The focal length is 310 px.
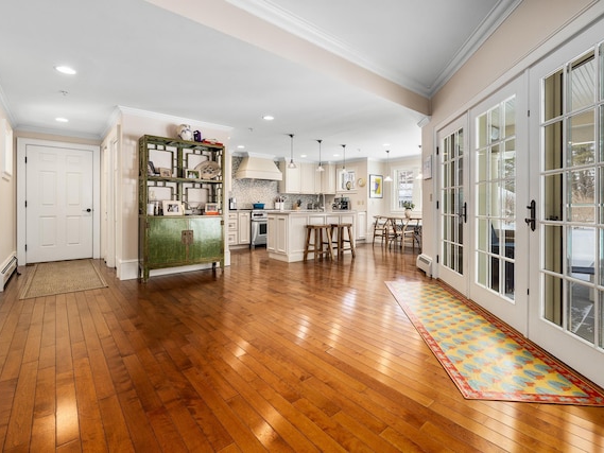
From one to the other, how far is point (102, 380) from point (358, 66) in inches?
141

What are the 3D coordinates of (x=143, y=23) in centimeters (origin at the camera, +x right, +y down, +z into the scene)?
(-123, -158, 249)

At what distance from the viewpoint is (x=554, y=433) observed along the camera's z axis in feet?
4.31

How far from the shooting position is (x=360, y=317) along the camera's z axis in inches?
109

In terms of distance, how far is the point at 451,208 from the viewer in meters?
3.74

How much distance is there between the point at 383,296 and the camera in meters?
3.44

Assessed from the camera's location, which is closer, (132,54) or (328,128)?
(132,54)

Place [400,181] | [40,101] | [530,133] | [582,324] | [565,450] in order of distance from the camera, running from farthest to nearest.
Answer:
1. [400,181]
2. [40,101]
3. [530,133]
4. [582,324]
5. [565,450]

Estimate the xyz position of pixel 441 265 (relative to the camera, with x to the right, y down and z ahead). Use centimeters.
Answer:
(185, 52, 414)

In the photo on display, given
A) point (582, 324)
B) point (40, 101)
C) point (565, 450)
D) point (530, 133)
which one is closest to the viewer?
point (565, 450)

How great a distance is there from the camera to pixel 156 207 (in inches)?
176

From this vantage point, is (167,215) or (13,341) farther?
(167,215)

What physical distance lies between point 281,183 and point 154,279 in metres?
5.22

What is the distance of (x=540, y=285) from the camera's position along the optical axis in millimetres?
2140

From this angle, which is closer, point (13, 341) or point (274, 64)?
point (13, 341)

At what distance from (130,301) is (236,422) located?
2.46 meters

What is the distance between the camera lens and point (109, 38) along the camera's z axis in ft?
8.91

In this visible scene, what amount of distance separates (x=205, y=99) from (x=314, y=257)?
10.9 ft

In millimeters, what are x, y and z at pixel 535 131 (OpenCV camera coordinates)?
(1625, -663, 2156)

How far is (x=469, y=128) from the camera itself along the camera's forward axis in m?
3.20

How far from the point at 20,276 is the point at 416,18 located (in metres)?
5.86

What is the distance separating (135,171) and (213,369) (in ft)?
12.0

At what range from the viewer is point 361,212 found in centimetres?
877
